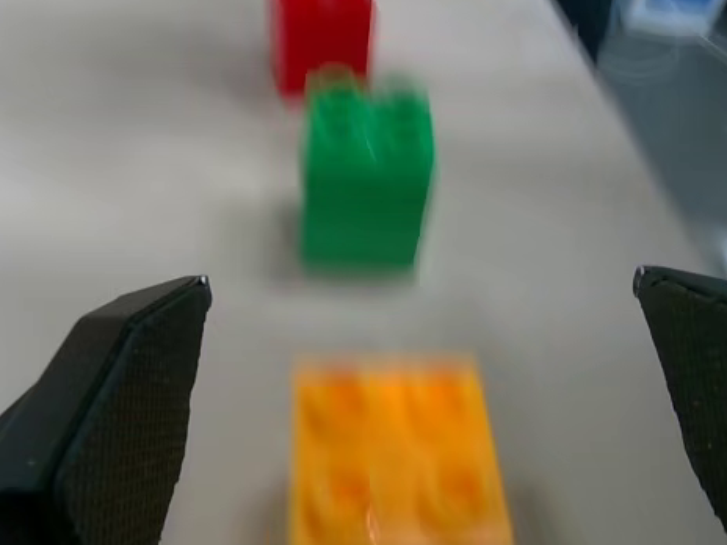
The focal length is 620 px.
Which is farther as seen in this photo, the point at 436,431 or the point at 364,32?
the point at 364,32

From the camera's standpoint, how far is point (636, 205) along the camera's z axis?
0.196 meters

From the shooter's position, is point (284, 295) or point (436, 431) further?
point (284, 295)

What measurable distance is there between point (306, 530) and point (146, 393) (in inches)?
1.32

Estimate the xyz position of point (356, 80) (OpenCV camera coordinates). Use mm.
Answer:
(-2, -66, 212)

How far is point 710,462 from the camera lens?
0.265ft

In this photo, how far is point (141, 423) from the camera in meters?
0.072

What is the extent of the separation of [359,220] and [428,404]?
6.0 centimetres

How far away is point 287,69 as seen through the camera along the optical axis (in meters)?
0.206

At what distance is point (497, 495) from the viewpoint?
3.81 inches

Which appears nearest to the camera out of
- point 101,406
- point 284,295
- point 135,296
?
point 101,406

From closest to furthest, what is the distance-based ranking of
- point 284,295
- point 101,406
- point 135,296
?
point 101,406 → point 135,296 → point 284,295

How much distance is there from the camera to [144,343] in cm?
7.5

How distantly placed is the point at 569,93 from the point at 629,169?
0.159ft

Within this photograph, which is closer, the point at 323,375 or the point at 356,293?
the point at 323,375

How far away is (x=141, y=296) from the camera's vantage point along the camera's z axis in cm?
8.7

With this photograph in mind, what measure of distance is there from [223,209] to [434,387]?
10.2cm

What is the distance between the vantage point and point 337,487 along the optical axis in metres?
0.095

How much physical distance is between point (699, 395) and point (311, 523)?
0.058 meters

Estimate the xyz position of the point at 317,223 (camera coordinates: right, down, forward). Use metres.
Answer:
(-0.011, -0.012, 0.153)

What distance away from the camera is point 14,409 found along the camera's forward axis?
0.064 m

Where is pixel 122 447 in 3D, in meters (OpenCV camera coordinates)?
(-0.026, 0.019, 0.067)

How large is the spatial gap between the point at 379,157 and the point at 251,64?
0.117 m
